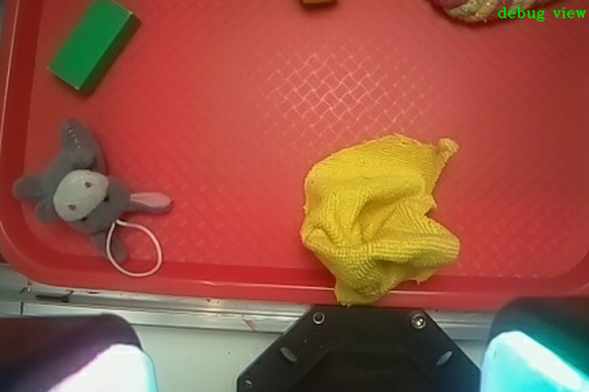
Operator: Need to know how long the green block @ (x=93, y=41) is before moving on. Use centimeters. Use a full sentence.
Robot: Tip to tip, the green block @ (x=93, y=41) measures about 6.2 cm.
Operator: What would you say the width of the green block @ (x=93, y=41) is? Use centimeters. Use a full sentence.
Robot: In reality, the green block @ (x=93, y=41) is 3.3 cm wide.
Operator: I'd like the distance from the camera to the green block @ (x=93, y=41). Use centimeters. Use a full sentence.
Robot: The image puts the green block @ (x=93, y=41) at a depth of 28.9 cm.
